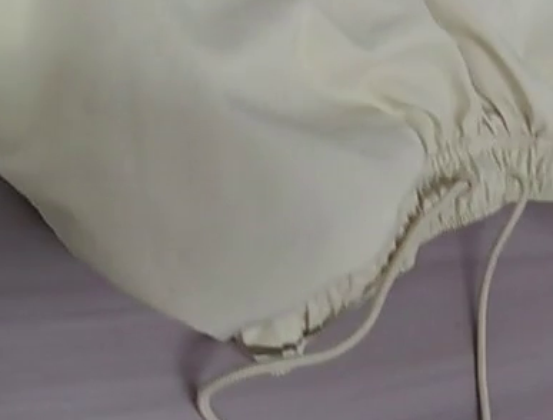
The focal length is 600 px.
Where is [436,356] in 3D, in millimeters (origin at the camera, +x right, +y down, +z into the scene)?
(87, 80, 317)

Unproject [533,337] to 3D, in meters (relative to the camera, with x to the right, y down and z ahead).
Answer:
(0.167, 0.083, 0.363)

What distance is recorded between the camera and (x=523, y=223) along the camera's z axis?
38.1 centimetres

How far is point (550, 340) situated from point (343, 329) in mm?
175

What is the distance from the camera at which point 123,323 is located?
23.8 cm

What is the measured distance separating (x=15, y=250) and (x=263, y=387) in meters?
0.125

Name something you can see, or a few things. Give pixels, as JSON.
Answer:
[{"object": "beige garment", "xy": [217, 53]}]

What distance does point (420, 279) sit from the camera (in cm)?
32.3

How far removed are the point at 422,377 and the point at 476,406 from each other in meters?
0.048

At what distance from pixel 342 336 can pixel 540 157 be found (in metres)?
0.193

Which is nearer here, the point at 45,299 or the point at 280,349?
the point at 45,299

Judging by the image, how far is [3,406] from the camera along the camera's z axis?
20.5 cm

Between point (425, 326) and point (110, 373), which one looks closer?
point (110, 373)

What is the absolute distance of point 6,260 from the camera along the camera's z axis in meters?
0.219

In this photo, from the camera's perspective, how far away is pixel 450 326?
1.070ft

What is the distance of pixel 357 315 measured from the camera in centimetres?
29.6

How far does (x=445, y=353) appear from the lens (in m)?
0.320

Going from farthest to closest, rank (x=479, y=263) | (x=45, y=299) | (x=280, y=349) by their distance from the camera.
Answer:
(x=479, y=263) > (x=280, y=349) > (x=45, y=299)
